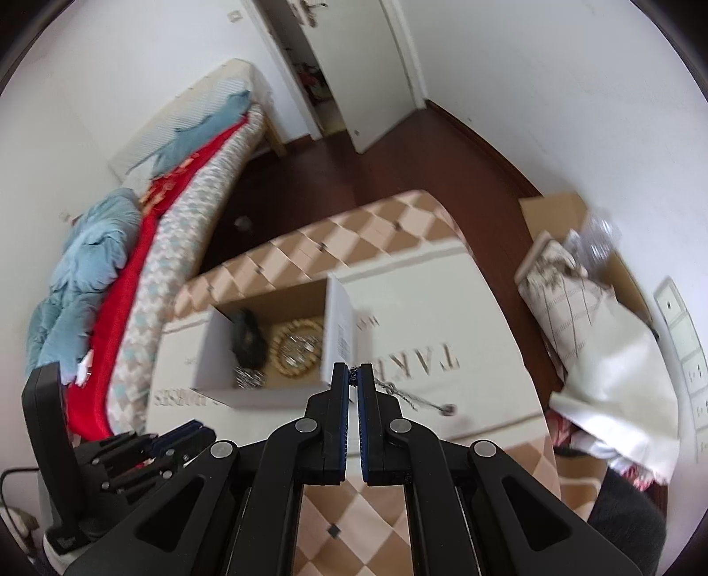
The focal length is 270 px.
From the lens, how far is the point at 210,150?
1.091 metres

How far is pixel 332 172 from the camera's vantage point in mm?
1479

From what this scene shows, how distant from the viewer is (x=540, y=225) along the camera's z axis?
1.847ft

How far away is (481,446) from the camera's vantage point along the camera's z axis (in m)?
0.061

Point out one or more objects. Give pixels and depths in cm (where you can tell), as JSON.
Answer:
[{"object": "silver chain necklace", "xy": [409, 398]}, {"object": "open cardboard box", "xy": [343, 336], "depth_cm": 27.4}, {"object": "bed", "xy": [146, 247], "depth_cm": 64.4}]

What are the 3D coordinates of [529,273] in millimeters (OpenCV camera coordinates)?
(423, -66, 552)

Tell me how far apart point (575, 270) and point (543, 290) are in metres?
0.121

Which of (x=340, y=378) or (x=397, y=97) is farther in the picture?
(x=397, y=97)

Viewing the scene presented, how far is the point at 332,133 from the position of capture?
6.192ft

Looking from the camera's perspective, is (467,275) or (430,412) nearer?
(430,412)

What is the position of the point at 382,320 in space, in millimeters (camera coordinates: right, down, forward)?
(35, 22, 319)

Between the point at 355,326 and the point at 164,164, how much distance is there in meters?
2.023

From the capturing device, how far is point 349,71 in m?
1.149

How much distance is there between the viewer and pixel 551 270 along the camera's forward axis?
0.511 meters

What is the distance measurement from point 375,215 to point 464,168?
1004mm

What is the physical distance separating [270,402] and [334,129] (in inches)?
88.41

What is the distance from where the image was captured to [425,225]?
1.246ft

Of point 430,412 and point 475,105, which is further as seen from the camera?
point 475,105
